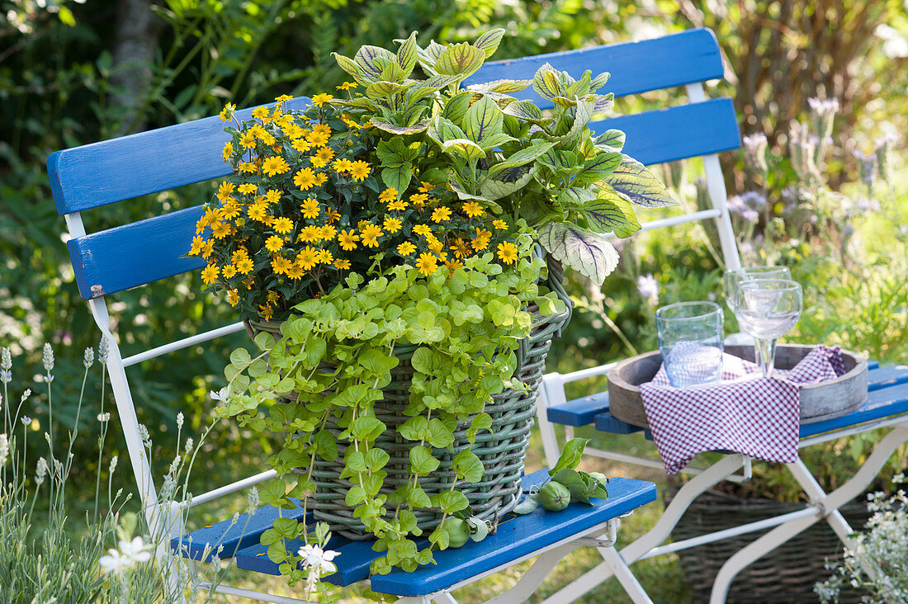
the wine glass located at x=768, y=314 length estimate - 0.15m
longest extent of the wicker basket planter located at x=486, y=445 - 0.42m
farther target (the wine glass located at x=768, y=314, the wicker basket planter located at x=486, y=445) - The wine glass
